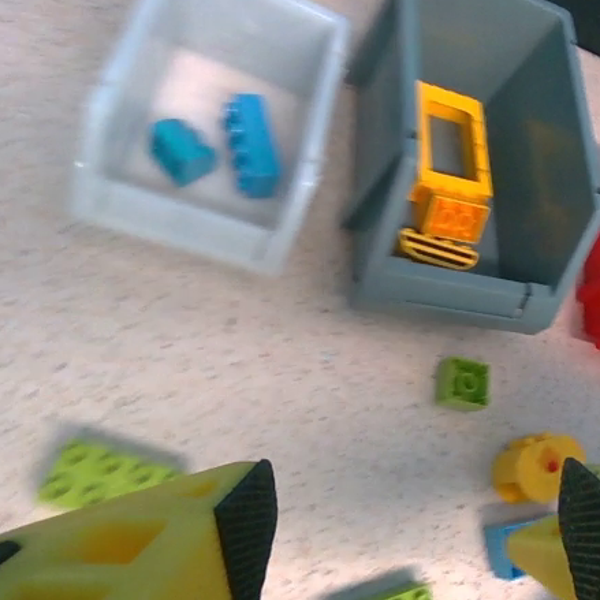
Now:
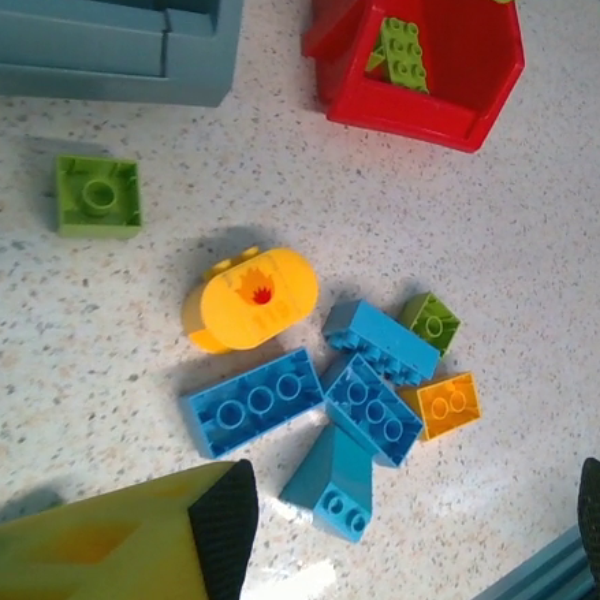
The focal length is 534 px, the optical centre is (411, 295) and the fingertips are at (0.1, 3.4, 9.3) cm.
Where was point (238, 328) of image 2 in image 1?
[537, 486]
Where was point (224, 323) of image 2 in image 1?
[529, 481]
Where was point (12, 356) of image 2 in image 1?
[404, 474]
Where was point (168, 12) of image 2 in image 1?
[530, 284]
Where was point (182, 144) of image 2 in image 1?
[504, 354]
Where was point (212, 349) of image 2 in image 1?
[508, 498]
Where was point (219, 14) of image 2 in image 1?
[558, 286]
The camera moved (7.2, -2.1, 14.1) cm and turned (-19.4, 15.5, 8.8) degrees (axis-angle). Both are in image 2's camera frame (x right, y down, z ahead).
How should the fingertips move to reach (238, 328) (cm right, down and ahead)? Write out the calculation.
Match in image 1: (537, 486)
Lens distortion: small
Without the rotation = (537, 486) rotated by (19.4, -15.5, -8.8) degrees = (399, 286)
Shift in x = 399 - 238 = 161 px
Pixels from centre = 399 - 411 = -12 px
Depth = (focal length × move right - pixels from centre × move ahead) / shift = (534 × 7.2 - (-12) × 14.1) / 161 = (3844.8 - (-169.2)) / 161 = 4014 / 161 = 24.9 cm
Right of the camera = (x - centre x) × depth / focal length = (238 - 411) × 24.9 / 534 = -8.1 cm
Down from the camera = (y - centre y) × depth / focal length = (328 - 295) × 24.9 / 534 = 1.5 cm
Offset = (right, down, depth) - fingertips = (-8.1, 1.5, 24.9) - (0.1, 3.4, 9.3) = (-8.2, -1.9, 15.6) cm
Between the fingers? no
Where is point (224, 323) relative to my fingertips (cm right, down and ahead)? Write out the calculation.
Match in image 1: (529, 481)
Lens distortion: small
Without the rotation = (529, 481) rotated by (19.4, -15.5, -8.8) degrees = (391, 283)
Shift in x = 391 - 224 = 167 px
Pixels from centre = 391 - 411 = -20 px
Depth = (focal length × move right - pixels from centre × move ahead) / shift = (534 × 7.2 - (-20) × 14.1) / 167 = (3844.8 - (-282)) / 167 = 4126.8 / 167 = 24.7 cm
Right of the camera = (x - centre x) × depth / focal length = (224 - 411) × 24.7 / 534 = -8.6 cm
Down from the camera = (y - centre y) × depth / focal length = (323 - 295) × 24.7 / 534 = 1.3 cm
Offset = (right, down, depth) - fingertips = (-8.6, 1.3, 24.7) - (0.1, 3.4, 9.3) = (-8.7, -2.1, 15.4) cm
Between the fingers? no
